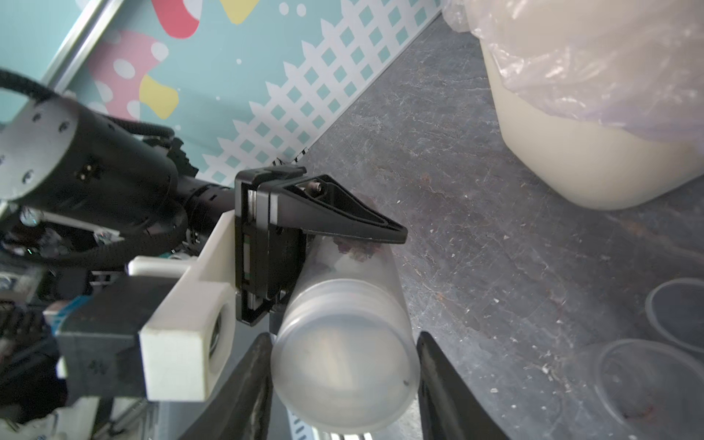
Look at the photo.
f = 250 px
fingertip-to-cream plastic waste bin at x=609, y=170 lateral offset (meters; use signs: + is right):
+0.22
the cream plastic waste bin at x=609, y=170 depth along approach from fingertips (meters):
0.14
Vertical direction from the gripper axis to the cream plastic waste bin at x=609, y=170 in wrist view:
up
